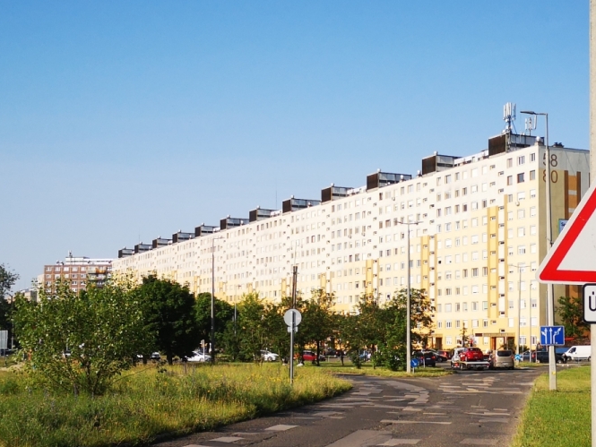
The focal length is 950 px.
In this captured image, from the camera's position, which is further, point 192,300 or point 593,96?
point 192,300

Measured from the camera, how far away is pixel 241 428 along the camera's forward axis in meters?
21.2

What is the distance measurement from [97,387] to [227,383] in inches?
174

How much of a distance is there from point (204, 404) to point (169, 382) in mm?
3775

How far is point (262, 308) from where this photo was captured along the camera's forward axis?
66702mm

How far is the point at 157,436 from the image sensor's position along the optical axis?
18.9 m

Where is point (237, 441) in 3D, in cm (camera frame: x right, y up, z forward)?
(-113, -420, 1842)

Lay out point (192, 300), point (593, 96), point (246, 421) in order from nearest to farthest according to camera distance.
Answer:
point (593, 96), point (246, 421), point (192, 300)

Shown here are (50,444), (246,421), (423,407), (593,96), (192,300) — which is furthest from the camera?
(192,300)

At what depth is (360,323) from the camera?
72545 mm

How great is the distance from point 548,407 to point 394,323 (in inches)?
1780

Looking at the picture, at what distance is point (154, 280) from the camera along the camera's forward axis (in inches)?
3171

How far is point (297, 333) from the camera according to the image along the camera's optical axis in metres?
62.6

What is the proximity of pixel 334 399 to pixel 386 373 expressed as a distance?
1185 inches

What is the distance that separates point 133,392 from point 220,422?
3.56 meters

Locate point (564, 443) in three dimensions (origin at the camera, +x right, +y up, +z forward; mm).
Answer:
(4497, -3735, 15574)

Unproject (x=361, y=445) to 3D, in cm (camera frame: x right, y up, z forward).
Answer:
(119, -414, 1755)

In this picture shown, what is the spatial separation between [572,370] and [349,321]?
18675 millimetres

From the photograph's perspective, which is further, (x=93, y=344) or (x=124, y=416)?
(x=93, y=344)

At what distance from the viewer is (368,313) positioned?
73485mm

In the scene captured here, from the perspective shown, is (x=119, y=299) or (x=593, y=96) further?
(x=119, y=299)

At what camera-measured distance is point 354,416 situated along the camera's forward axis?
2475 cm

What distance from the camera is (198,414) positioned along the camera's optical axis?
21530mm
